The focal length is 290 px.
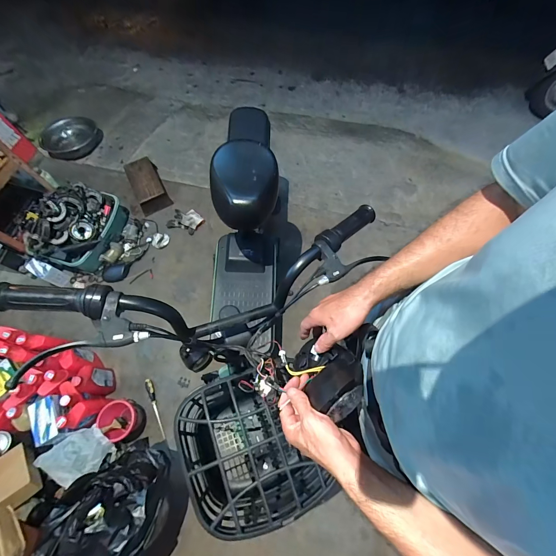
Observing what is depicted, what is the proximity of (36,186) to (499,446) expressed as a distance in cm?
234.9

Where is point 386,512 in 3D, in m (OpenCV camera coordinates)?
(0.121, 0.262, 0.323)

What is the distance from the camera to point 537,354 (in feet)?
0.60

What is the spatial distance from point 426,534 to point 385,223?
1628mm

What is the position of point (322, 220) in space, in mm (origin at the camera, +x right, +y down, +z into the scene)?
(263, -341, 1718)

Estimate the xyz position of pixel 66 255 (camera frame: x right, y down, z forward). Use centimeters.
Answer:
(-110.2, -11.8, 150.8)

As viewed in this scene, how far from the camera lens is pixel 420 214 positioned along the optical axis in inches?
71.25

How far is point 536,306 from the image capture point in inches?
7.38

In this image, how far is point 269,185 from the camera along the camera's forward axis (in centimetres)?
93.8

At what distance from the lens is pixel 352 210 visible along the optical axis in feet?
5.87

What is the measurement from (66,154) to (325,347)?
2.52 meters

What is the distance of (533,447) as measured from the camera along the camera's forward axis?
0.566ft

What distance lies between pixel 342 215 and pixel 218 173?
100.9cm

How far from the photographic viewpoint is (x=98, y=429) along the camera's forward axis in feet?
3.91

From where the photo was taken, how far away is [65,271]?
1.63 metres

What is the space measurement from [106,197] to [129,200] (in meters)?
0.28

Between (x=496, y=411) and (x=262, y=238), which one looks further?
(x=262, y=238)

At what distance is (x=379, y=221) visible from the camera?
1740mm

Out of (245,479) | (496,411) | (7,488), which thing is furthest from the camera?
(7,488)

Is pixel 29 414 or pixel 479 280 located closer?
pixel 479 280

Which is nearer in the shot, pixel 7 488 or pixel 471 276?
pixel 471 276

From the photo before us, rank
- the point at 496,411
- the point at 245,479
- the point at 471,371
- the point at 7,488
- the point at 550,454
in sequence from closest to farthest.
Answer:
the point at 550,454
the point at 496,411
the point at 471,371
the point at 245,479
the point at 7,488

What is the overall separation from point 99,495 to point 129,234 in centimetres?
127.6
